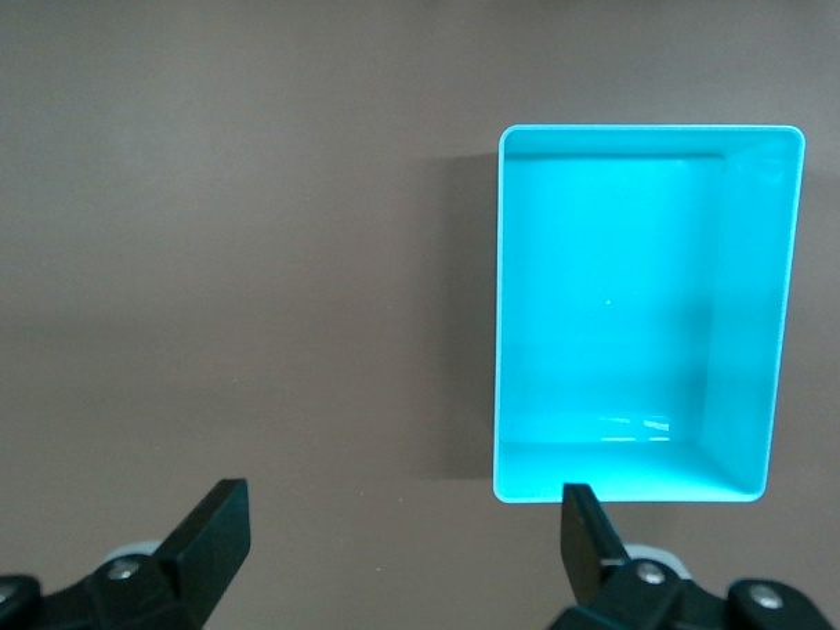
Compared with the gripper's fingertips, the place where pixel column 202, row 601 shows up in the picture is lower.
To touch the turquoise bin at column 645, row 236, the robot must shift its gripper 21.2 cm to the right, 8.0 cm up and 37.1 cm forward.
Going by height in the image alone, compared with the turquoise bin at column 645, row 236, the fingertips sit lower.
